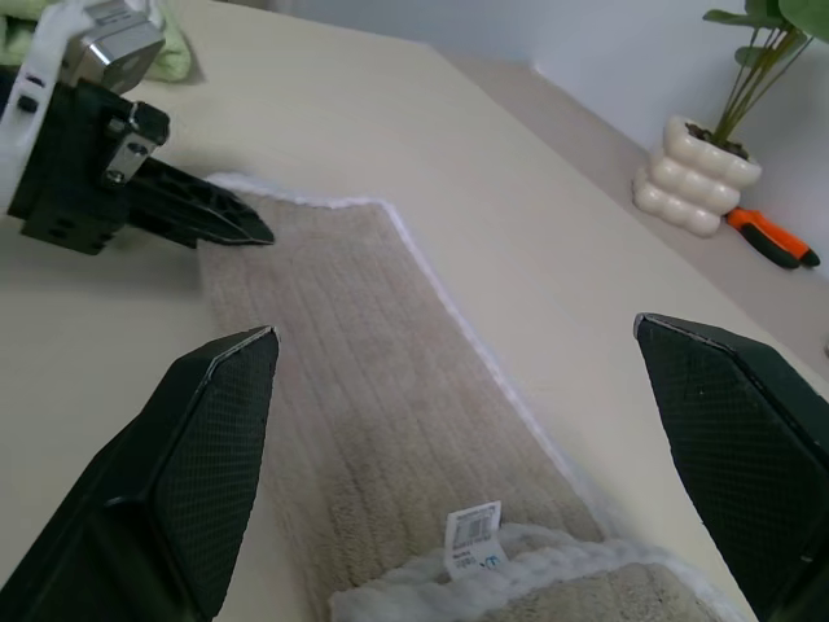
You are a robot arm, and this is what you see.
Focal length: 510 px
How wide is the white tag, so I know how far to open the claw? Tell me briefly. From the image, the width of the white tag is estimated at 1.9 cm.
